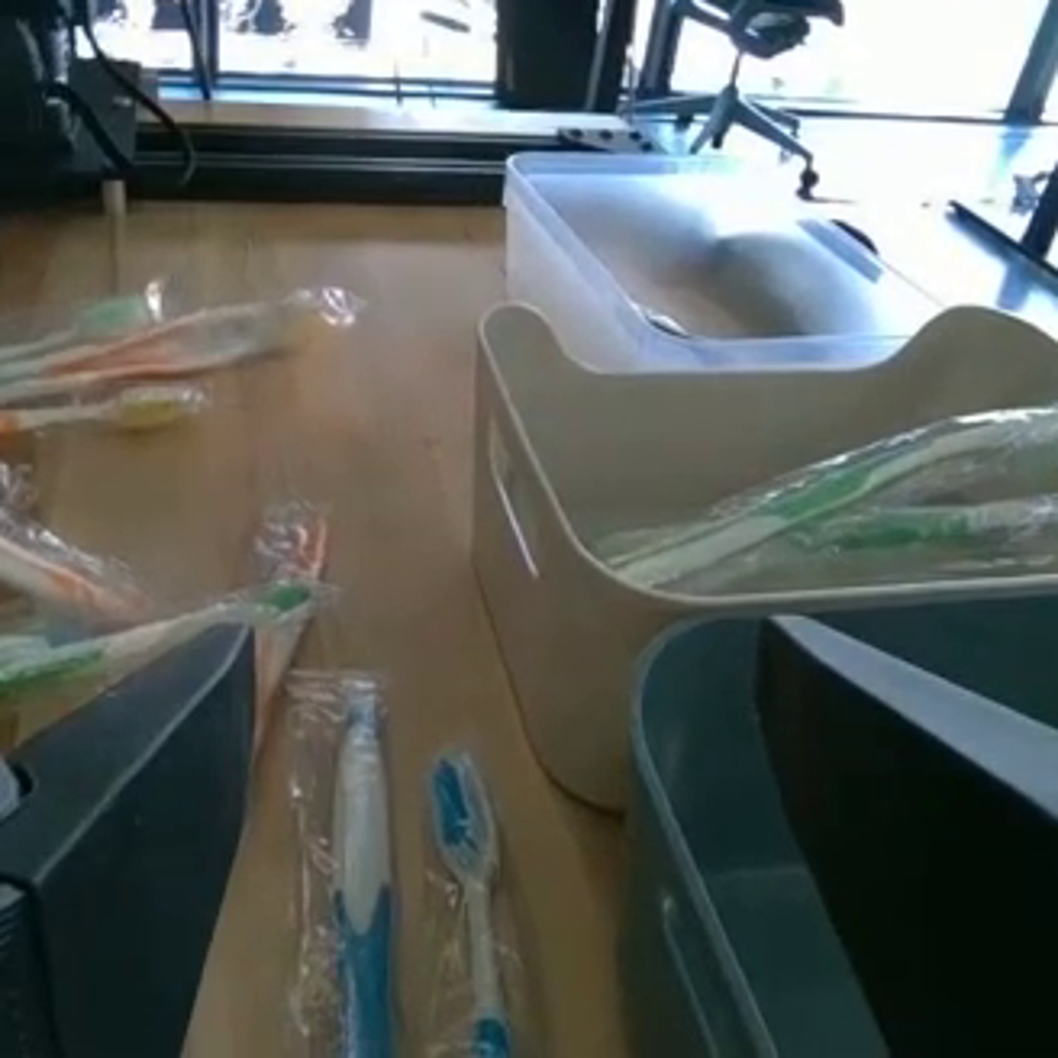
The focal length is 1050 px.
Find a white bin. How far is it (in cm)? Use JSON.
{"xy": [682, 240], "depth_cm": 52.6}
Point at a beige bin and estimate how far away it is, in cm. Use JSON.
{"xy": [617, 449], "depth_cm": 35.6}
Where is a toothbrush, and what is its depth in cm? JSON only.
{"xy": [466, 833], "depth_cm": 24.8}
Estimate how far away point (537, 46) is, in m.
3.285
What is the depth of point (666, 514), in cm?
37.2
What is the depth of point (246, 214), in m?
0.563
